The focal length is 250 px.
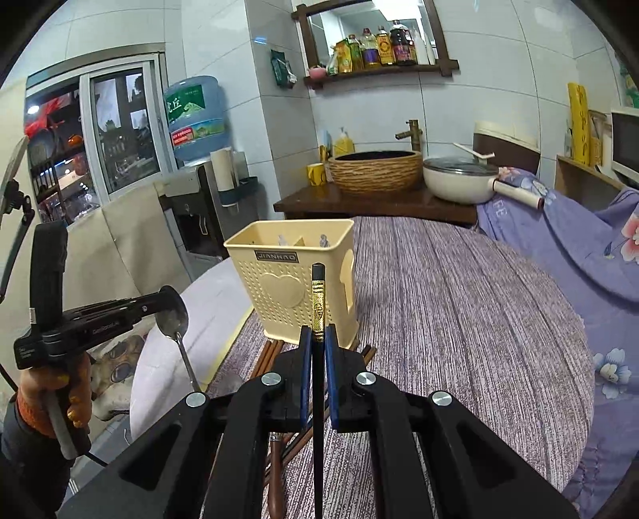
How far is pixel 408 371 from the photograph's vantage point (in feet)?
0.842

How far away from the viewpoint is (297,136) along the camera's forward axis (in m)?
1.069

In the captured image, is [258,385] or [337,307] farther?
[337,307]

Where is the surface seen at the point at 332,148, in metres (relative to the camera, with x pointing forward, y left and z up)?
(1.184, -0.067, 0.632)

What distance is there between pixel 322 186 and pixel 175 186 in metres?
0.683

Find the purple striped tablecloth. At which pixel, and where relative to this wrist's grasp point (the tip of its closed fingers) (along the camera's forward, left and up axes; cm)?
(459, 319), offset (17.7, -19.9, -3.6)

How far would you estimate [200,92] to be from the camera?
0.727 metres

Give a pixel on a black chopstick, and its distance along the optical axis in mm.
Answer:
(318, 303), 124 mm

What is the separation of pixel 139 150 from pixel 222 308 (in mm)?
1060

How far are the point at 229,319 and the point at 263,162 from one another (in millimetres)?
814

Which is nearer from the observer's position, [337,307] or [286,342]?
[337,307]

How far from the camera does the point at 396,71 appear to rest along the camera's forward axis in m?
0.797

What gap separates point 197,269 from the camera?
1171mm

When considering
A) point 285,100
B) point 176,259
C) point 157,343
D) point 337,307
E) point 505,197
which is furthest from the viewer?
point 176,259

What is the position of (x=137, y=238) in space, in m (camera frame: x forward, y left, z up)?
(0.902, 0.838, 0.141)

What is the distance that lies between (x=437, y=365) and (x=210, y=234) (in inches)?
39.17

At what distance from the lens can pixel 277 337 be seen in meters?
0.338

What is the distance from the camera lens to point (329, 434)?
20.8 centimetres

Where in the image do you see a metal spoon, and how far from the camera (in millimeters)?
[172, 319], 209 millimeters

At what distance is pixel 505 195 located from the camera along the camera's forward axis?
555 mm
